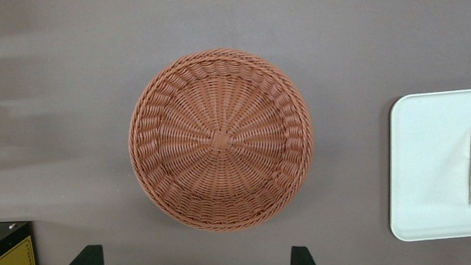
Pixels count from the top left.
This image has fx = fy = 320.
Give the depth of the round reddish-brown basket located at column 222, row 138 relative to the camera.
around 545 mm

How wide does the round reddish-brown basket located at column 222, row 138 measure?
around 290 mm

